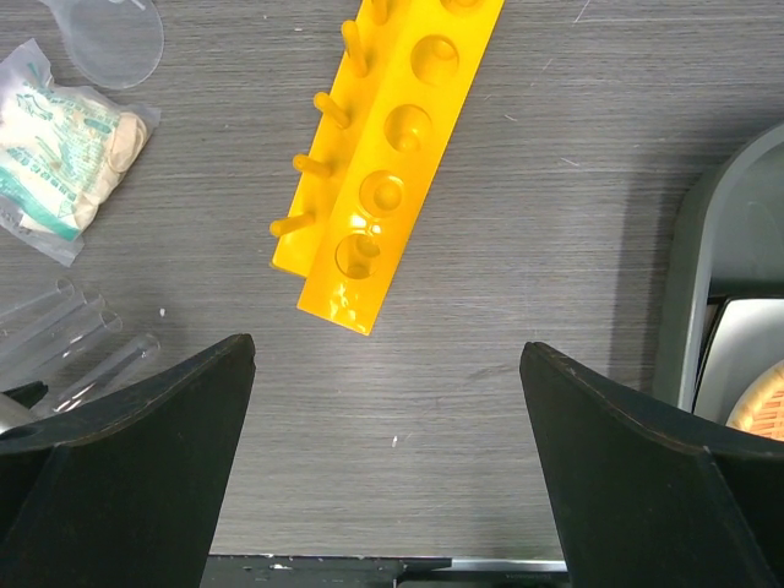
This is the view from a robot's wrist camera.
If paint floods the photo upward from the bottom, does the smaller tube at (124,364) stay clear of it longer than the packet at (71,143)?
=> no
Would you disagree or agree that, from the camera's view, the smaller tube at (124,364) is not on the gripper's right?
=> agree
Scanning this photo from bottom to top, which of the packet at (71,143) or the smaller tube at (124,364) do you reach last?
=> the packet
